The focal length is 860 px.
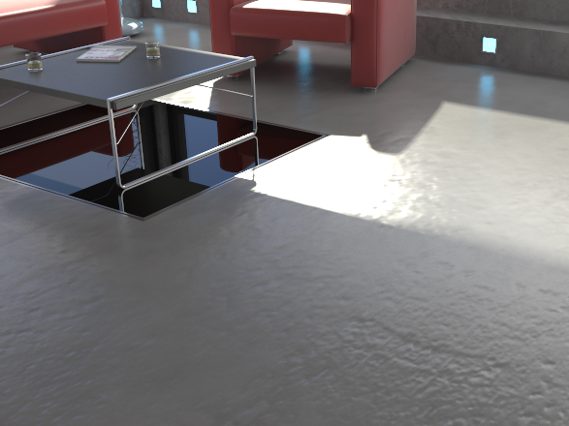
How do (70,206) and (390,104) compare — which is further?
(390,104)

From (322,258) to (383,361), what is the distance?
76 cm

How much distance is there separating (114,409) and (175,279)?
0.80 meters

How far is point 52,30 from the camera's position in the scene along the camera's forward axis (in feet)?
18.7

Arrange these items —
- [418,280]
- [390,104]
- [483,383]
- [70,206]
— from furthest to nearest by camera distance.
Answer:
[390,104] > [70,206] > [418,280] > [483,383]

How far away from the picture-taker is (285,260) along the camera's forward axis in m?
3.34

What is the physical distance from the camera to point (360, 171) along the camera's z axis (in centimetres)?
422

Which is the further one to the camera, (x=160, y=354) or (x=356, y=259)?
(x=356, y=259)

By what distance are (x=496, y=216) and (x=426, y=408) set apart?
1.45 metres

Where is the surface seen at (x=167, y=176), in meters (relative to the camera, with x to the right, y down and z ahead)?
(-0.56, -0.18, 4.24)

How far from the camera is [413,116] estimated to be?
5.06 meters

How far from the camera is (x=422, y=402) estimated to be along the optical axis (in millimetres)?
2459

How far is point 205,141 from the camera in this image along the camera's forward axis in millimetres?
4724

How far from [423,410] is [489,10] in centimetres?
470

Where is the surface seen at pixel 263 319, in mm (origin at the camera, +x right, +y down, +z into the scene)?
(-71, 364, 2932)

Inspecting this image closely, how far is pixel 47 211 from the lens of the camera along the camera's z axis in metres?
3.87

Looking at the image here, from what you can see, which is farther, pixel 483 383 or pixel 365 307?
pixel 365 307

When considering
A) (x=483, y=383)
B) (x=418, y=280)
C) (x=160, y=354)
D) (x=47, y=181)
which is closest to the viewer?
(x=483, y=383)

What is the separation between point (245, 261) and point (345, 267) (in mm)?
390

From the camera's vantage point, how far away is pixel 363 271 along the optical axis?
3.23 meters

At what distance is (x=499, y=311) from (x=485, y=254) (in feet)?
1.50

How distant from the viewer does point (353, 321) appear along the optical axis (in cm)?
290

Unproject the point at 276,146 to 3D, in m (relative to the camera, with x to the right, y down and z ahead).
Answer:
(-0.04, -0.35, 4.62)
